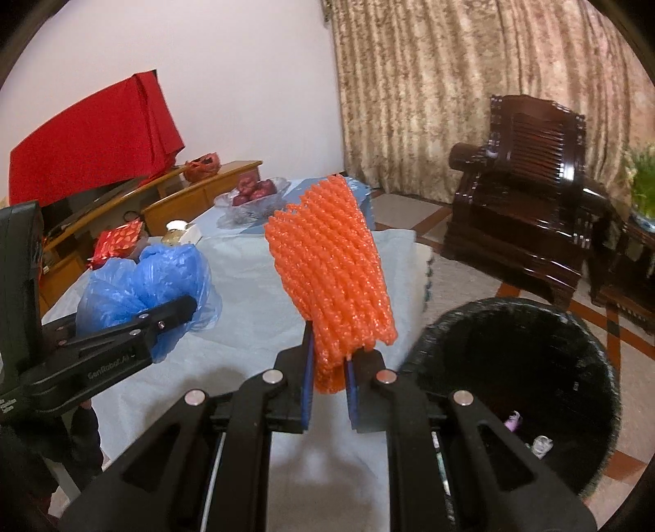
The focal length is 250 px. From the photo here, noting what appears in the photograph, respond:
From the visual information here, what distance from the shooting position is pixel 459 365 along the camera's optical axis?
1.090 ft

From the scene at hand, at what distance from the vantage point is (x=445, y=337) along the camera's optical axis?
29.5 centimetres

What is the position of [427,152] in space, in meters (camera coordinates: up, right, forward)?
(0.983, 0.847, 1.858)

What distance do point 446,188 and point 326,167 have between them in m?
1.199

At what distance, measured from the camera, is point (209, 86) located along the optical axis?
1.340 metres

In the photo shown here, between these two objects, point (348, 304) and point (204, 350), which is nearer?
point (348, 304)

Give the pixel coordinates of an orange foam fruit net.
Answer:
[332, 270]

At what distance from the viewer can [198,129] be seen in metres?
1.438

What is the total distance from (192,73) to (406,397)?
6.859 ft

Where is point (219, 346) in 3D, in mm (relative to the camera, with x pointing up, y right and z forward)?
(-123, -172, 357)

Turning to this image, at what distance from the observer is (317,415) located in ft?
0.827

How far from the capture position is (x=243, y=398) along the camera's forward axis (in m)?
0.064

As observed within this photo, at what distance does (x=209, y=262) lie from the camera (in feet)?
1.918

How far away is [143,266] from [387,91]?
7.714 ft

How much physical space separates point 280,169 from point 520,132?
6.312 feet

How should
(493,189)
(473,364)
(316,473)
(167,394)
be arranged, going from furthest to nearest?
(493,189), (473,364), (167,394), (316,473)

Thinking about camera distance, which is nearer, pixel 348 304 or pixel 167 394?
pixel 348 304

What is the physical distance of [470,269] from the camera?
1.192m

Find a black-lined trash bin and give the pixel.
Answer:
(511, 368)
